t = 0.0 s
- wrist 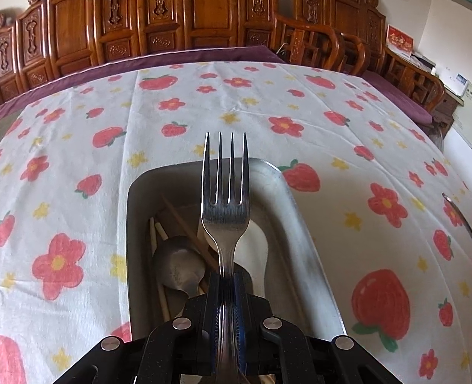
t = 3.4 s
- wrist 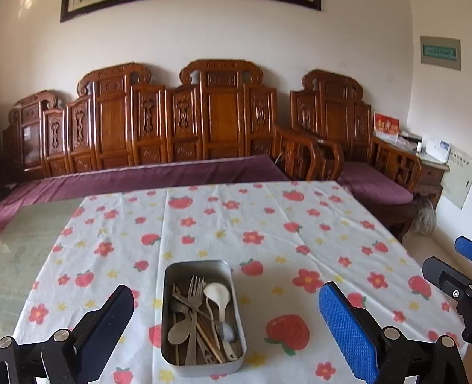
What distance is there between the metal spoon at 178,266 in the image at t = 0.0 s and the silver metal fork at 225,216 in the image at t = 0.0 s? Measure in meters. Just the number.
0.074
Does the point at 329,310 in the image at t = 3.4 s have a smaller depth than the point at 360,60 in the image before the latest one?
Yes
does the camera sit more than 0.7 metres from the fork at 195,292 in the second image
No
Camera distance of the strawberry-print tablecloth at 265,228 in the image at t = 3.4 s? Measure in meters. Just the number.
0.618
